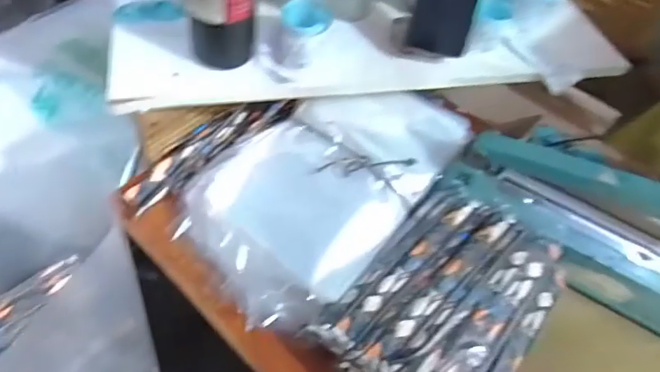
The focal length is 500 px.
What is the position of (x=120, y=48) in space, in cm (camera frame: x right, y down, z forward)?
(-26.8, -17.4, 59.8)

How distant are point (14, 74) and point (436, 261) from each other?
73.5cm

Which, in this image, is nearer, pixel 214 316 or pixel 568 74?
pixel 214 316

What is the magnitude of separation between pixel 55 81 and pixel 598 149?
82.6 cm

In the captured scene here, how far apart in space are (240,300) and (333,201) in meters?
0.151

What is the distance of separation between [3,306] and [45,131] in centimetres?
33.7

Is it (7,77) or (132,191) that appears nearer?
(132,191)

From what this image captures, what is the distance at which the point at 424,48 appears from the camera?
65.1cm

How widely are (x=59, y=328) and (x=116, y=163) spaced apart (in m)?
0.323

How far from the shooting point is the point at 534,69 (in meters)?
0.683

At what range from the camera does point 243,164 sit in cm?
58.8

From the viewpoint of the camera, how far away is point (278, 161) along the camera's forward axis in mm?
600

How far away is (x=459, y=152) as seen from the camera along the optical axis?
64.8 cm

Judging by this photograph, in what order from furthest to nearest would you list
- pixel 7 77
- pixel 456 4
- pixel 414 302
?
1. pixel 7 77
2. pixel 456 4
3. pixel 414 302

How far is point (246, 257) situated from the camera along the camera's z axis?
557mm

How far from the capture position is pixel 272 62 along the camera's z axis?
0.621m

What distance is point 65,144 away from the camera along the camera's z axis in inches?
30.58

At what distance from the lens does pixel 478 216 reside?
587 millimetres

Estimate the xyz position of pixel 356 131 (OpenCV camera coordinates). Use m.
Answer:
(0.032, -0.070, 0.639)

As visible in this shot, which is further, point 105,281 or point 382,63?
point 382,63

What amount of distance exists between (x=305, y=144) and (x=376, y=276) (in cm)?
18.6

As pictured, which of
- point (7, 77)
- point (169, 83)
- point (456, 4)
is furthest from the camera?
point (7, 77)

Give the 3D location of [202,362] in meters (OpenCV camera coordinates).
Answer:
(-0.218, 0.295, 0.850)
